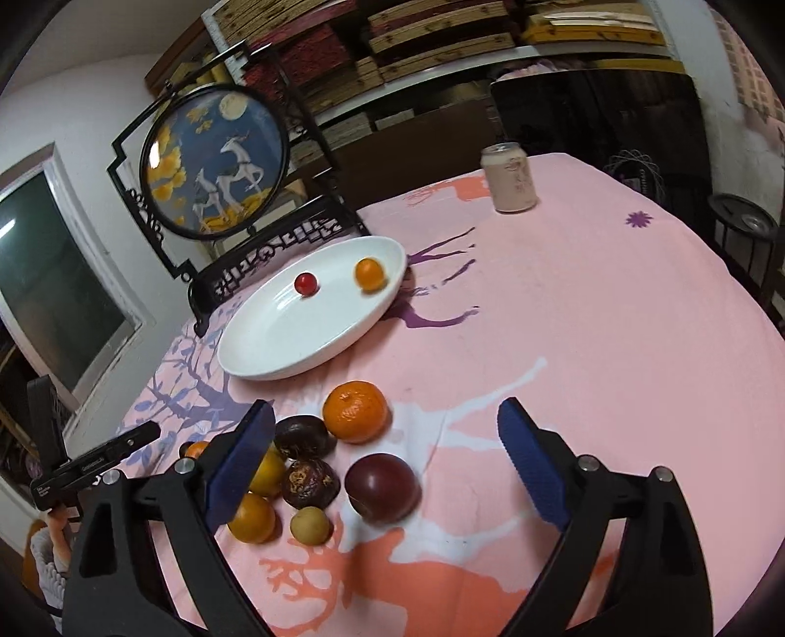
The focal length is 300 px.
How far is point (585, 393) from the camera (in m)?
0.152
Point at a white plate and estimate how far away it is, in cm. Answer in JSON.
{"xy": [275, 353], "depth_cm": 32.5}
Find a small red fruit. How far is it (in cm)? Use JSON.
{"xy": [306, 283], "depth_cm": 38.9}
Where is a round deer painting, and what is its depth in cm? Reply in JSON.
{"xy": [215, 162], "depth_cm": 42.7}
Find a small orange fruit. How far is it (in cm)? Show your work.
Location: (368, 274)
Endpoints: (355, 282), (384, 268)
Apparent size = √((384 − 355)² + (282 − 268)²) = 32 px
Physical size ≈ 3.5 cm
Distance = focal length × physical size ÷ apparent size = 300 × 3.5 ÷ 32 = 32.8 cm
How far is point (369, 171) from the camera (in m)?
1.112
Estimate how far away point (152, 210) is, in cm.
42.2
